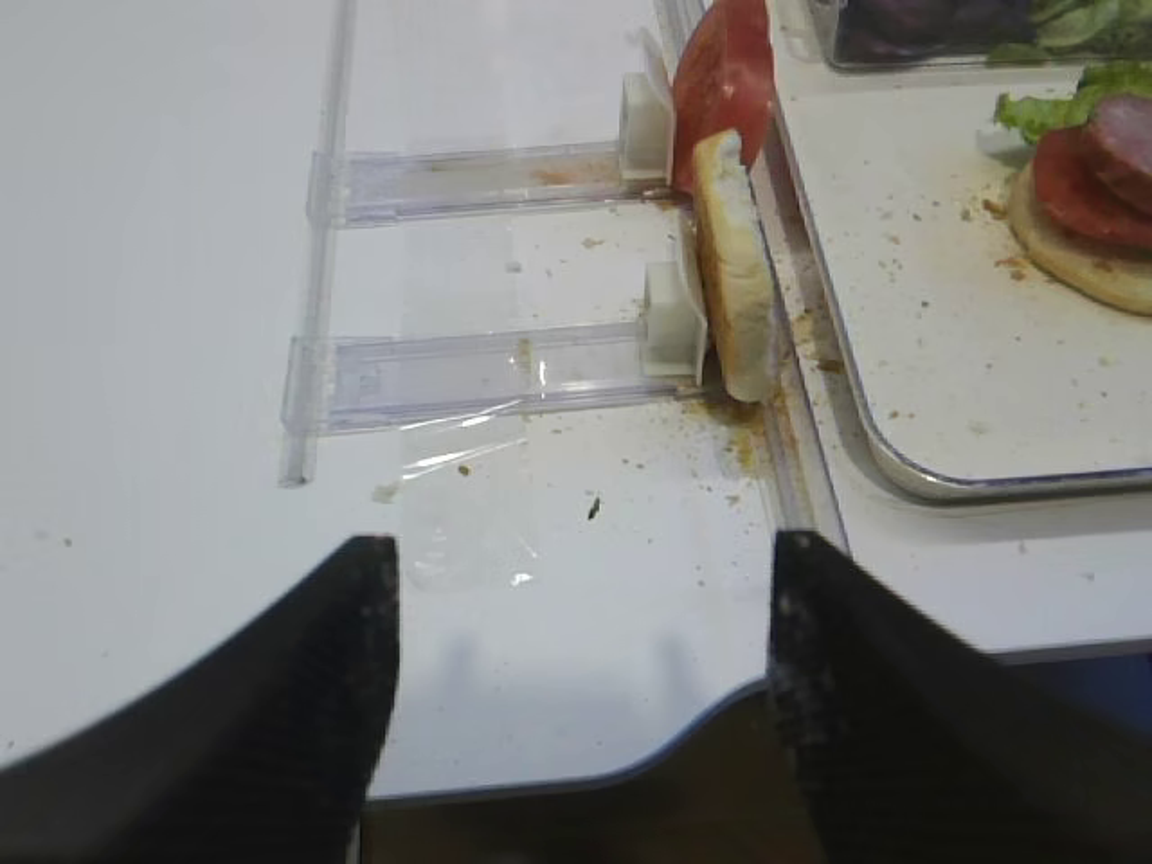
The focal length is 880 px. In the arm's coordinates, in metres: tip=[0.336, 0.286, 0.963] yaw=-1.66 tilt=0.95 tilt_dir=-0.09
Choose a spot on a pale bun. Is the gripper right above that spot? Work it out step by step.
Pale bun: pixel (733, 261)
Going straight down, the gripper lands at: (584, 804)
Gap right in the image ≈ 0.052 m
Gap up in the image ≈ 0.154 m
Image right, in the arm's axes = (cos(yaw), sin(yaw)) = (cos(-1.66), sin(-1.66)) = (-0.089, -0.996)
Image up, in the arm's axes = (-sin(yaw), cos(yaw)) = (0.996, -0.089)
Move = gap right × image right + gap up × image up = 0.052 × (-0.089, -0.996) + 0.154 × (0.996, -0.089) = (0.149, -0.065) m
Target = tip + move = (0.336, 0.286) + (0.149, -0.065) = (0.485, 0.221) m
Distance to move = √(0.149² + (-0.065)²) = 0.163 m
Lined up (within 0.02 m)? 0.163 ≥ 0.02, so no
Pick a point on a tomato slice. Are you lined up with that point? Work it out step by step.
Tomato slice: pixel (722, 85)
Going straight down, the gripper lands at: (584, 804)
Gap right in the image ≈ 0.058 m
Gap up in the image ≈ 0.246 m
Image right, in the arm's axes = (cos(yaw), sin(yaw)) = (cos(-1.66), sin(-1.66)) = (-0.089, -0.996)
Image up, in the arm's axes = (-sin(yaw), cos(yaw)) = (0.996, -0.089)
Move = gap right × image right + gap up × image up = 0.058 × (-0.089, -0.996) + 0.246 × (0.996, -0.089) = (0.240, -0.080) m
Target = tip + move = (0.336, 0.286) + (0.240, -0.080) = (0.576, 0.206) m
Distance to move = √(0.240² + (-0.080)²) = 0.253 m
Lined up (within 0.02 m)? 0.253 ≥ 0.02, so no
